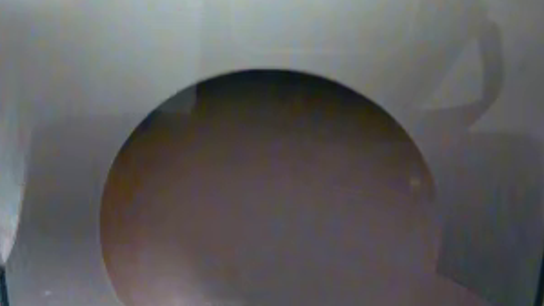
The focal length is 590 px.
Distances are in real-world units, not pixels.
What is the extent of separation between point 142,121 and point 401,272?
0.042 meters

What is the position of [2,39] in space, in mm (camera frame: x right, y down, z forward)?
(-34, -14, 75)

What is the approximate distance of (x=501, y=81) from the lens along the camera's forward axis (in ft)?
0.250

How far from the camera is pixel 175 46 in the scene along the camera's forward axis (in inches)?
2.93

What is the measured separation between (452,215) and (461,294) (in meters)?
0.013

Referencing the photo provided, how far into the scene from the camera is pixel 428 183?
8.0 cm

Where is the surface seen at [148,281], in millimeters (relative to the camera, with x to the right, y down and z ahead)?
(-18, 18, 84)

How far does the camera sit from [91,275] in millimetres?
84

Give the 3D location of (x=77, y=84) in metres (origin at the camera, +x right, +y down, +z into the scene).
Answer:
(-0.025, -0.009, 0.076)

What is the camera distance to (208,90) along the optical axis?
76 mm

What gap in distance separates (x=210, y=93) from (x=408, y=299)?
0.134 ft

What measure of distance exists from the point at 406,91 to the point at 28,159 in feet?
0.167

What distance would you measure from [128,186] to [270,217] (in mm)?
20

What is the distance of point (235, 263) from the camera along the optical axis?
0.083 metres

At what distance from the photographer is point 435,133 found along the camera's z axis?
78 millimetres

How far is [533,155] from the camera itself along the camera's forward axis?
0.260 ft

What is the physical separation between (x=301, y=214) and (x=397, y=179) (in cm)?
1.4

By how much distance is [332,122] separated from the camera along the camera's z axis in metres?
0.077
